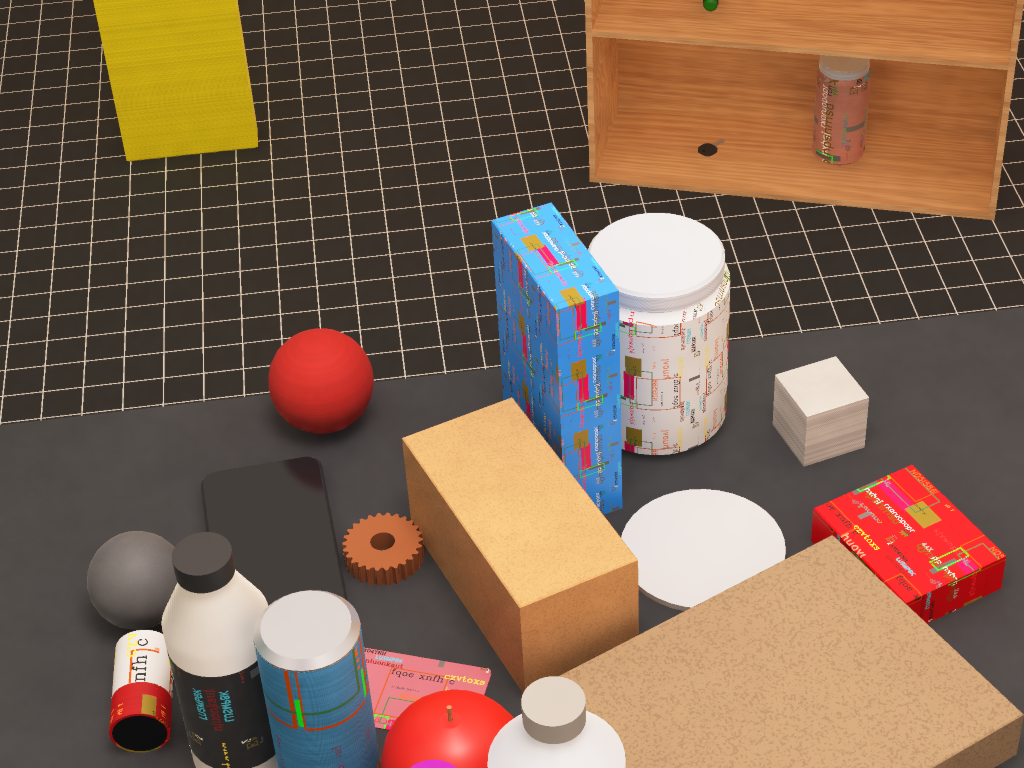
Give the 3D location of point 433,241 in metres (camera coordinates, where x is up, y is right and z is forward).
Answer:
(0.192, -0.106, 2.766)

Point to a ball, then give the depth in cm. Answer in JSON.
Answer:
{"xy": [320, 381], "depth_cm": 126.6}

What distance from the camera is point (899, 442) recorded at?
1281 millimetres

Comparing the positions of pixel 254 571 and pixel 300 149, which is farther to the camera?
pixel 300 149

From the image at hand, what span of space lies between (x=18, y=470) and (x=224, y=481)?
0.14 m

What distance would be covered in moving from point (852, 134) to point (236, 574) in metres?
1.91

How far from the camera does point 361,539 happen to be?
4.003 ft

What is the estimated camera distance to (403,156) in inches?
114.92

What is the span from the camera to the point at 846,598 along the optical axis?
1.14 m

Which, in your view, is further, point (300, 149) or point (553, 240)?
point (300, 149)

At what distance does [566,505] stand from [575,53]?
2035 millimetres

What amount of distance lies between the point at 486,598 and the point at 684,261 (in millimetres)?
236

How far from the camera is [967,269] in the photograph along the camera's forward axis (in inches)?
105.03

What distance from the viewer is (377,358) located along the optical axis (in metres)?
2.59

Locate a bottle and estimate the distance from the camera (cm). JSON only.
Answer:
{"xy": [217, 656], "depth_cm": 103.3}

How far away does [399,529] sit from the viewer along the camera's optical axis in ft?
4.02

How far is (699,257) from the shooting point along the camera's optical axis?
47.99 inches

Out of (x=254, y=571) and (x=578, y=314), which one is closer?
(x=578, y=314)

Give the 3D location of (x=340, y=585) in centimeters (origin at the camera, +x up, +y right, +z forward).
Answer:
(-11.8, -10.0, 120.0)
